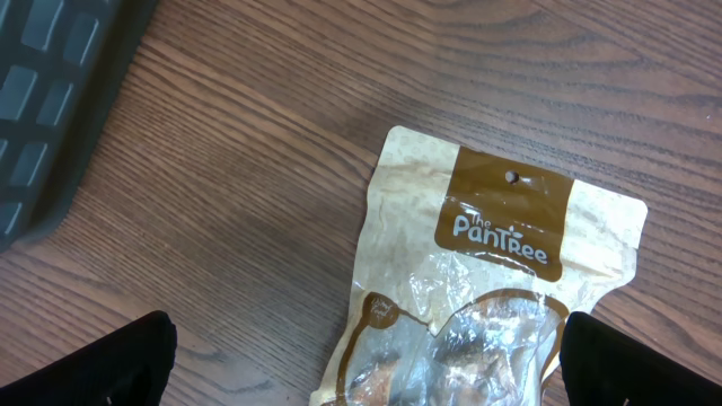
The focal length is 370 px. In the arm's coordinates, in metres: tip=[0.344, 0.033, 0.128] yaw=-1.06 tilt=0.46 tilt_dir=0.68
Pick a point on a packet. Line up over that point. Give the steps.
Packet: at (500, 243)
Spot straight below the gripper: (376, 262)
Gap right in the image ≈ 0.067 m
Gap up in the image ≈ 0.013 m
Image right, in the arm's axes = (cos(yaw), sin(yaw)) = (cos(-1.06), sin(-1.06)) = (0.489, -0.872)
Image up, in the arm's axes = (-sin(yaw), cos(yaw)) = (0.872, 0.489)
Move = gap right · image right + gap up · image up = 0.067 · (0.489, -0.872) + 0.013 · (0.872, 0.489) = (0.044, -0.052) m
Goal = tip + move = (0.344, 0.033) + (0.044, -0.052) = (0.388, -0.019) m
Length of the move = √(0.044² + (-0.052)²) = 0.068 m
Lined up before moving (within 0.02 m)? 0.068 ≥ 0.02, so no
